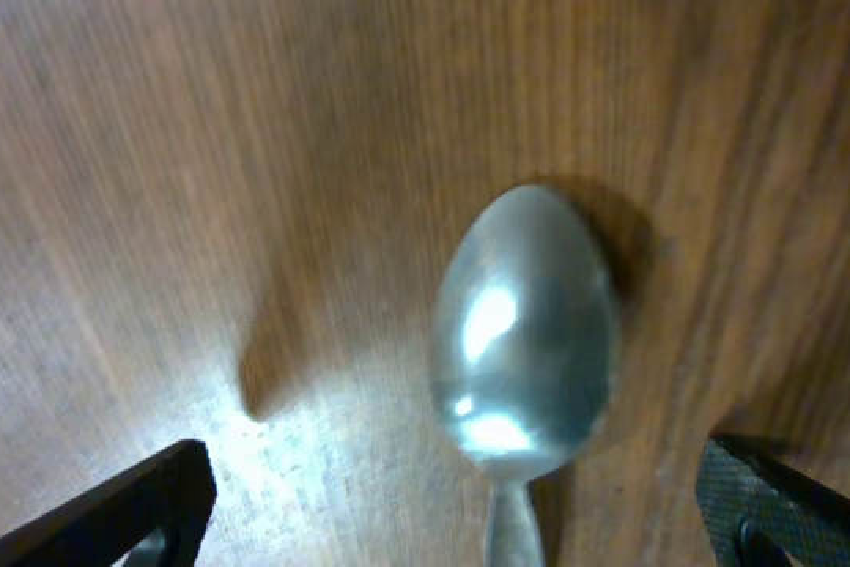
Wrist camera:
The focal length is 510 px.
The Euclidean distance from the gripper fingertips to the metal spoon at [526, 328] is 1.4 in.
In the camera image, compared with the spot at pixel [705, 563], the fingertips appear higher.
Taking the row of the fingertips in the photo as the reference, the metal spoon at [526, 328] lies above it.
